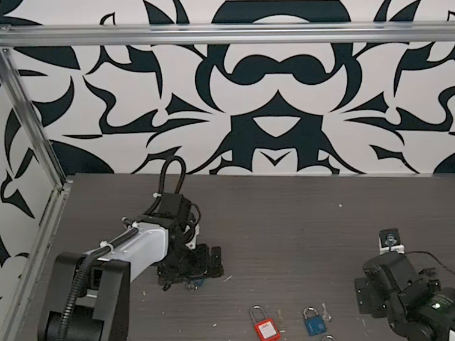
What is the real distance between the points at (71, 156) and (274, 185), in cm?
55.7
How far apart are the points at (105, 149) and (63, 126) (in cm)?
11.5
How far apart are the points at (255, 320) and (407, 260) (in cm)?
40.9
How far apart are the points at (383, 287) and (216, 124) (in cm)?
67.0
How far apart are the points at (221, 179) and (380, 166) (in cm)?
44.6
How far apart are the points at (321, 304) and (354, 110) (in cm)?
48.7
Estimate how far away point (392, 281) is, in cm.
64.7
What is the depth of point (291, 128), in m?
1.172
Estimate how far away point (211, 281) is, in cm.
103.3
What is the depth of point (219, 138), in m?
1.189
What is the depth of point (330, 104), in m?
1.131
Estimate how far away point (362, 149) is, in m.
1.230
